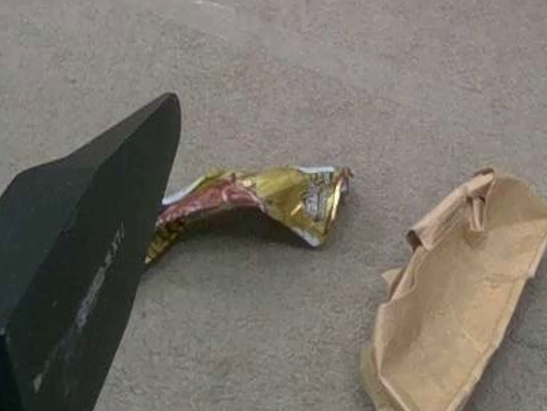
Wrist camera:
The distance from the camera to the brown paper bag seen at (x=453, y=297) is 46.6 cm.
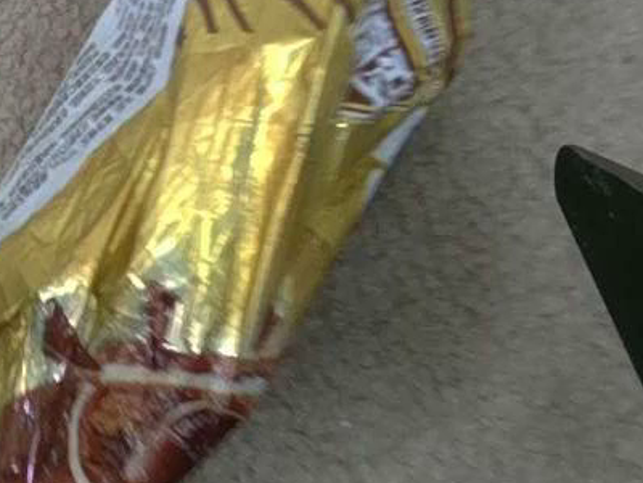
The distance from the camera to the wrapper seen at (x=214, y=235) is 9.7 cm.
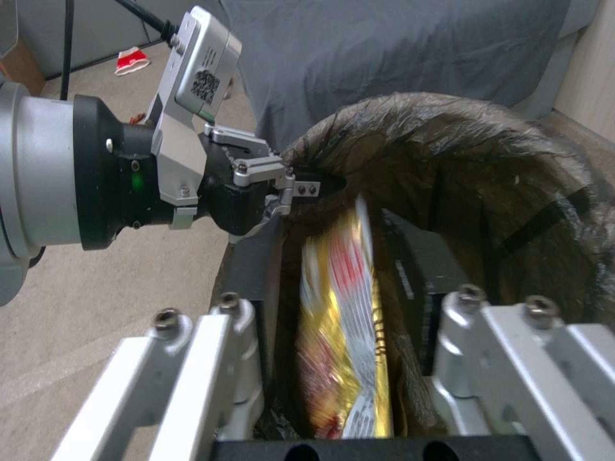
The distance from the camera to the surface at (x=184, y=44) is 17.4 cm.
